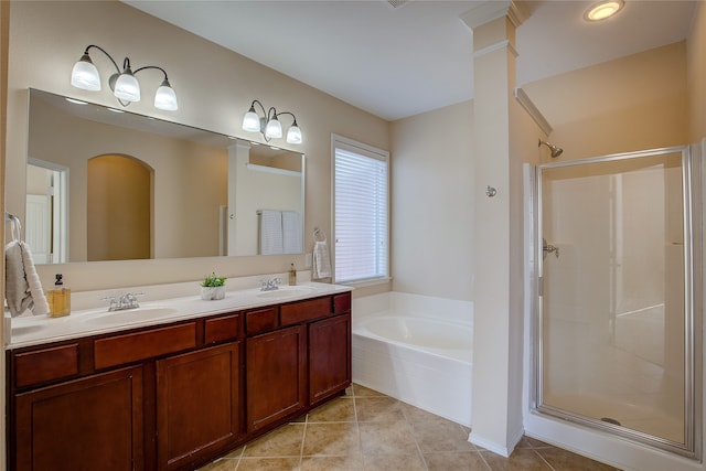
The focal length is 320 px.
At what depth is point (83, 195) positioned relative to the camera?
1.79 meters

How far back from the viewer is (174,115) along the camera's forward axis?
2141 mm

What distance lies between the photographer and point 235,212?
8.00 feet

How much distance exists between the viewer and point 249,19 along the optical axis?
2088 millimetres

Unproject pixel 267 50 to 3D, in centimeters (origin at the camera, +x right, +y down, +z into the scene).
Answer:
(-64, -139, 242)

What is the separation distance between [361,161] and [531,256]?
201 centimetres

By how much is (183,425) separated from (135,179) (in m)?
1.44

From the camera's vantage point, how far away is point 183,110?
7.16 feet

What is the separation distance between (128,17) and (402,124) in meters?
2.67

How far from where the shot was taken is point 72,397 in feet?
4.41

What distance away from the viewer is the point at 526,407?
217 centimetres

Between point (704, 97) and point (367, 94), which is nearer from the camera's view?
point (704, 97)

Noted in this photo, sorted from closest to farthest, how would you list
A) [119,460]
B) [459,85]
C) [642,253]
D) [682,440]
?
1. [119,460]
2. [682,440]
3. [642,253]
4. [459,85]

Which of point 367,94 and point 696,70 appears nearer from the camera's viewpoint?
point 696,70

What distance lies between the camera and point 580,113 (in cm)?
267

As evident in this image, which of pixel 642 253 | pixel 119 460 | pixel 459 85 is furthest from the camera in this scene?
pixel 459 85

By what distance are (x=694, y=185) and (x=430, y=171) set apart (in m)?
2.11

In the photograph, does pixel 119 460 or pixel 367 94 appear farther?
pixel 367 94

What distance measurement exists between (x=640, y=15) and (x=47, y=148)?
3519mm

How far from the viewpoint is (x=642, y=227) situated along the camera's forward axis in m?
2.18

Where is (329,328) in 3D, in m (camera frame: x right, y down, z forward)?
(-0.18, 0.70, 2.44)

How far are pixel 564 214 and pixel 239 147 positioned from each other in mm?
2486

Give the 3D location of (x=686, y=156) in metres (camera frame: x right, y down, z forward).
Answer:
(1.81, -0.43, 1.75)
